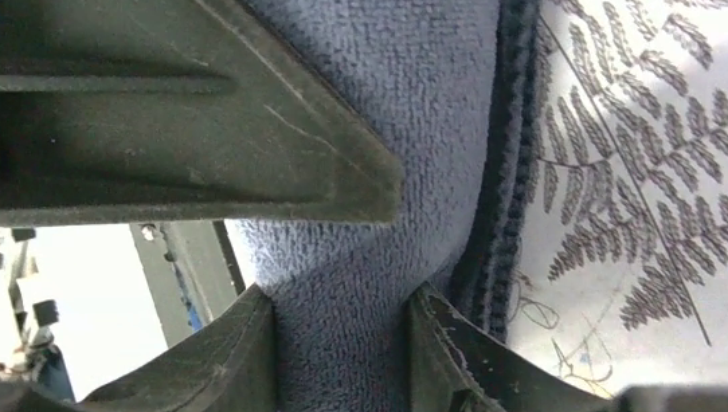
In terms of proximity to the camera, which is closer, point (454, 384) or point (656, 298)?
point (454, 384)

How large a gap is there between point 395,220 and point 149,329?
12.78 inches

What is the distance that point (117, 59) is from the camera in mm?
96

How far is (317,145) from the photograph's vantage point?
0.322 feet

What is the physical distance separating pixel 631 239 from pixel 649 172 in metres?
0.01

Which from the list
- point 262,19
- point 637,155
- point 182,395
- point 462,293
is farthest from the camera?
point 462,293

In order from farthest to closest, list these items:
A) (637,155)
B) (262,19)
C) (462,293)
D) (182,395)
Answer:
(462,293)
(637,155)
(262,19)
(182,395)

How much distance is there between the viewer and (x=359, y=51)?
10.1cm

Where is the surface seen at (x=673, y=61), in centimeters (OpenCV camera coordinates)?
(5.6, -2.6, 10.7)

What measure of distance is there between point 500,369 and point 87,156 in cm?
7.9

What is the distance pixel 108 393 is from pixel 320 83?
5.5cm

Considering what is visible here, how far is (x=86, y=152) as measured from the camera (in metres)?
0.10

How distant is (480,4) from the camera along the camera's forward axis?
0.352 ft

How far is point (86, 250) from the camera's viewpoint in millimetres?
487

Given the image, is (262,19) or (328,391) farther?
(328,391)

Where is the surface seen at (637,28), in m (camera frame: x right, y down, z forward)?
(0.051, -0.033, 0.111)

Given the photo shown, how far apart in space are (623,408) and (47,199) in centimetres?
9.7

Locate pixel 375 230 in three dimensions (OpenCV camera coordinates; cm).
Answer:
(0.2, 0.5, 11.2)

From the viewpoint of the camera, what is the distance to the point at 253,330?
10.0 centimetres

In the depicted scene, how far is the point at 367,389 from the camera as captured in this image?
0.12m

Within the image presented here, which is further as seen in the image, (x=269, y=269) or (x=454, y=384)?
(x=269, y=269)

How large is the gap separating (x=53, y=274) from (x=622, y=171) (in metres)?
0.67

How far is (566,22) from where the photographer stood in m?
0.12
